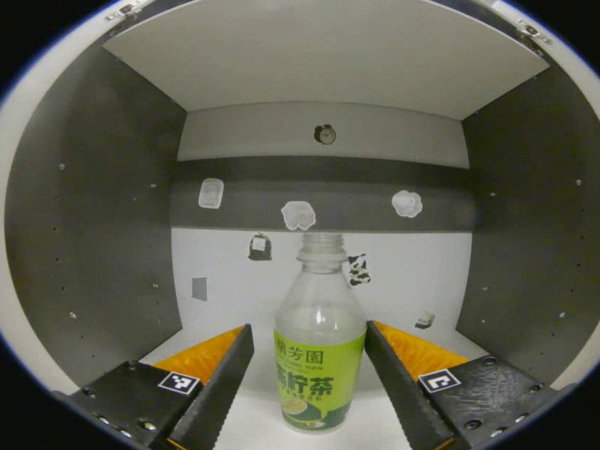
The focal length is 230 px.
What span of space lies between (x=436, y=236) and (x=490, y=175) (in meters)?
0.137

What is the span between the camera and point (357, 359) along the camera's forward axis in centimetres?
12.2

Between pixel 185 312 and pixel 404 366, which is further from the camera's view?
pixel 185 312

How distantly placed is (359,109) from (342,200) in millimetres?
163

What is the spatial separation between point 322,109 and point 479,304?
407mm

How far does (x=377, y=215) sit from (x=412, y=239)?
0.211ft

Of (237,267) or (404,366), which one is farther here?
(237,267)

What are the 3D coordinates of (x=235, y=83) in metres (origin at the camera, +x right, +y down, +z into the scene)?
(-0.089, -0.215, 0.241)

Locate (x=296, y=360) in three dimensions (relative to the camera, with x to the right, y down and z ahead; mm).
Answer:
(-3, 92, 114)

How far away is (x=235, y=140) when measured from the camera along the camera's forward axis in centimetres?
30.0

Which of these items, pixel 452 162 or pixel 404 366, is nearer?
pixel 404 366

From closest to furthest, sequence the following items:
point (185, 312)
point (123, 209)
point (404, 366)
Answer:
point (404, 366) → point (123, 209) → point (185, 312)

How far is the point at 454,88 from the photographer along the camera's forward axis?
0.664ft

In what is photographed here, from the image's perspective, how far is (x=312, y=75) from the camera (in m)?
0.231

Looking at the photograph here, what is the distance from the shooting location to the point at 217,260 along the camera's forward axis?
0.306m

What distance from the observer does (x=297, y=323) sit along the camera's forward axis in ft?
0.389

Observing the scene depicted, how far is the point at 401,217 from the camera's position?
290 millimetres

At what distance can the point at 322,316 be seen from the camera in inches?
4.63

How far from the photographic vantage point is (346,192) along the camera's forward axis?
0.294m

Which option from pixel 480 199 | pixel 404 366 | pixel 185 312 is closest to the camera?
pixel 404 366

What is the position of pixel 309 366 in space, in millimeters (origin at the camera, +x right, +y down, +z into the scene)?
(4, 95, 111)

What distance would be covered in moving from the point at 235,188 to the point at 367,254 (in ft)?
0.674

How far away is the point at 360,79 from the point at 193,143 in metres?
0.262
